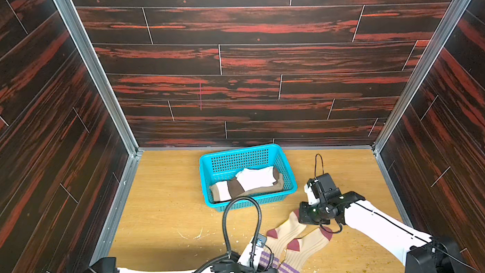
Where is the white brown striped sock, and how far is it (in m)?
(252, 178), 1.051 m
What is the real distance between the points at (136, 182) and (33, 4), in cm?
65.8
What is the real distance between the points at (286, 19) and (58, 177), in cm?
85.1
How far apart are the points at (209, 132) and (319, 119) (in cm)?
49.7
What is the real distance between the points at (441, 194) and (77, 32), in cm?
130.1
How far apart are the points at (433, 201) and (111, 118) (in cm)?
127.8
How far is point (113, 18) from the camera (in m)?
0.80
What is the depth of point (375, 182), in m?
1.13
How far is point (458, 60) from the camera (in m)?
0.80
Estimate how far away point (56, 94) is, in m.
0.77
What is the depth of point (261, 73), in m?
0.94
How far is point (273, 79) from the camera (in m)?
0.96
